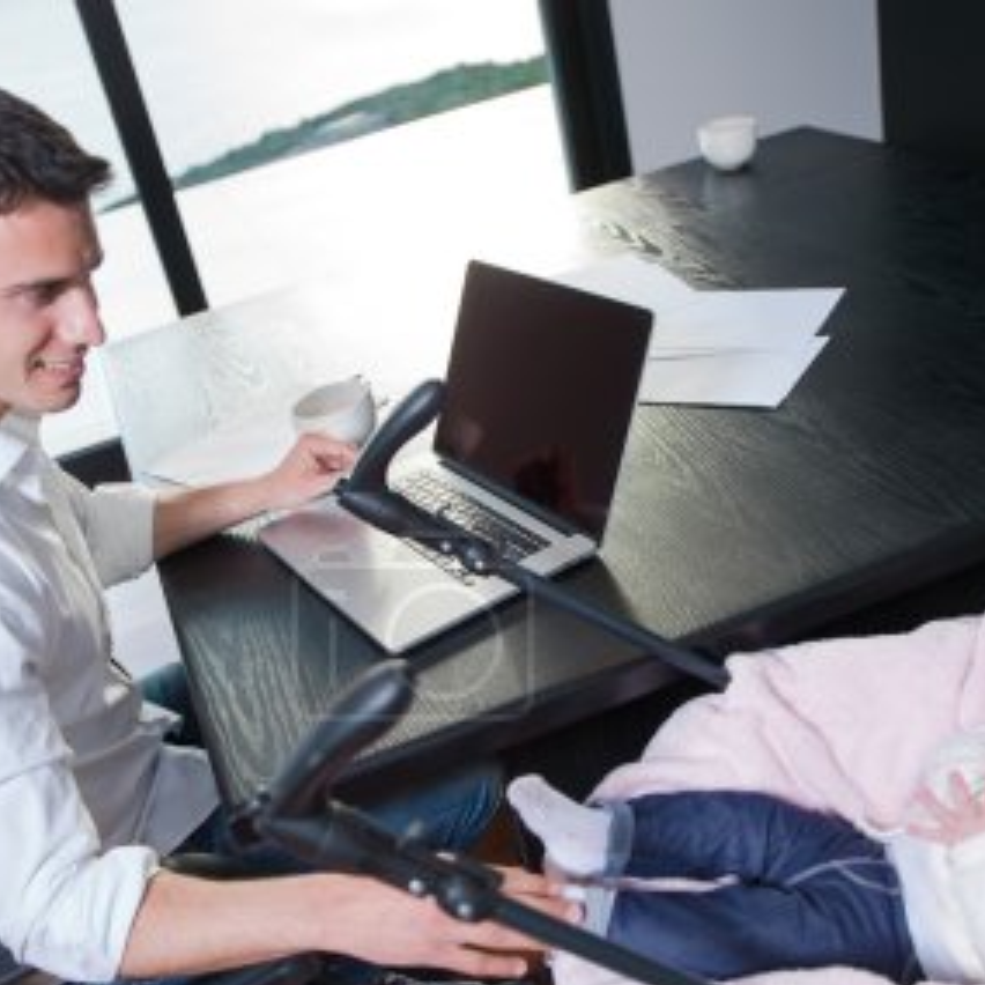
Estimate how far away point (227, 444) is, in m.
1.45
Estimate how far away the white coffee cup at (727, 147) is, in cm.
199.7
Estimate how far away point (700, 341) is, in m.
1.39
